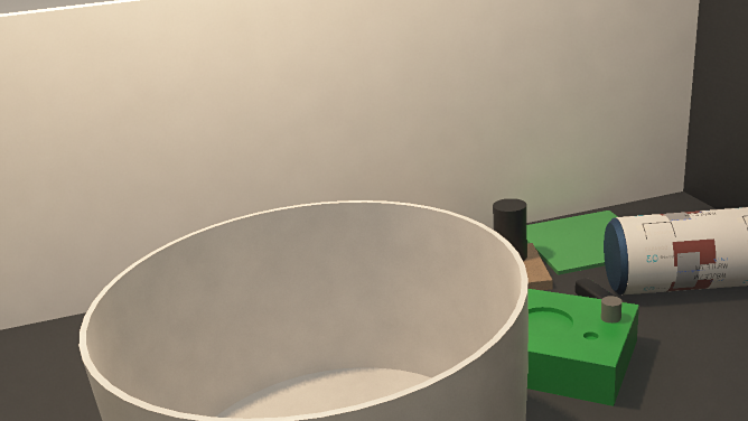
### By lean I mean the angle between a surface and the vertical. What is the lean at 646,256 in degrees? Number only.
23

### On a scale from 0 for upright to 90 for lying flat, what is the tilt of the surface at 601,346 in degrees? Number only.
90

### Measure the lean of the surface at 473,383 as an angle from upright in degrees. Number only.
0

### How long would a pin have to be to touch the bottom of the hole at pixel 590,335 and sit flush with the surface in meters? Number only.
0.004

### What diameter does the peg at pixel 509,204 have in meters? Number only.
0.031

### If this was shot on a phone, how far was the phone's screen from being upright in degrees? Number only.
22

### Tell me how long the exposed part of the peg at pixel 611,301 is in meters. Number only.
0.015

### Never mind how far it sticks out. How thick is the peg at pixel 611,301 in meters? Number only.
0.014

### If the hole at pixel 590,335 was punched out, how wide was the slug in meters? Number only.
0.011

